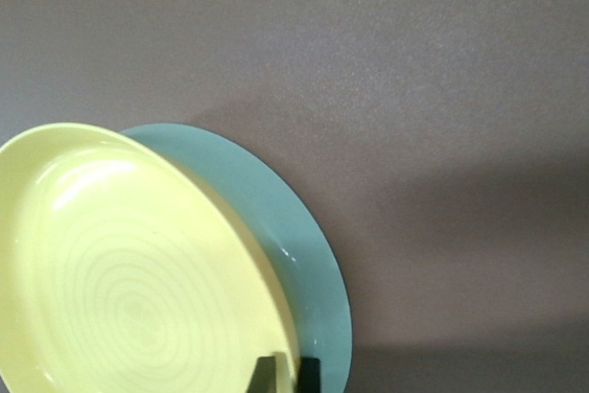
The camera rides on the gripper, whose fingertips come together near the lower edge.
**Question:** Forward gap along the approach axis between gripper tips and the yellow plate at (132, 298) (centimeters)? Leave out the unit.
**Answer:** 4.1

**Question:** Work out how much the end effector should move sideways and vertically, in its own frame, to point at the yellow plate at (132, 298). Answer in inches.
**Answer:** left by 3.2, then up by 1.0

